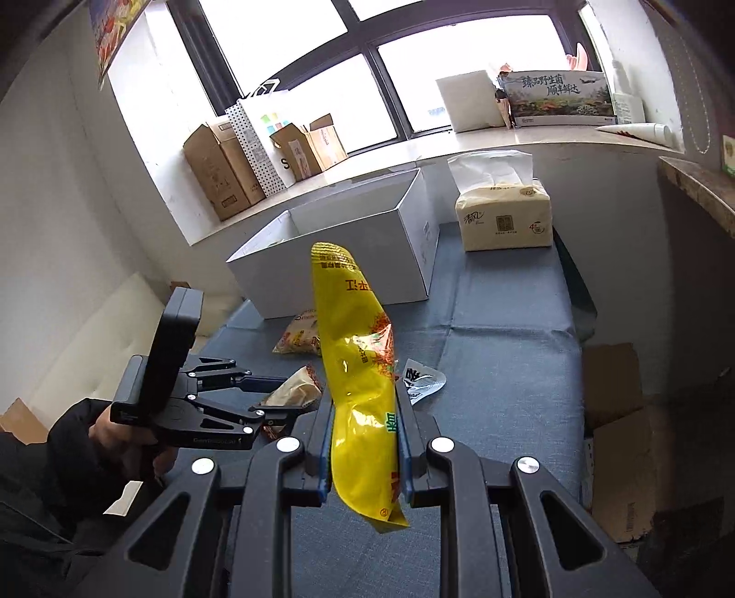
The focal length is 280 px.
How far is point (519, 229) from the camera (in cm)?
32.8
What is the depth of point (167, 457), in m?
0.20
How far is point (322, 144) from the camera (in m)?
0.87
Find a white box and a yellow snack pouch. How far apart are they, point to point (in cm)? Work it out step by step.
White box: pixel (384, 221), depth ≈ 28.8 cm
Yellow snack pouch: pixel (356, 330), depth ≈ 11.2 cm
Offset across the image ≈ 11.2 cm
Depth offset = 28.8 - 11.2 = 17.6 cm
Total distance = √(offset across the image² + depth offset²) = √(11.2² + 17.6²) = 20.9 cm
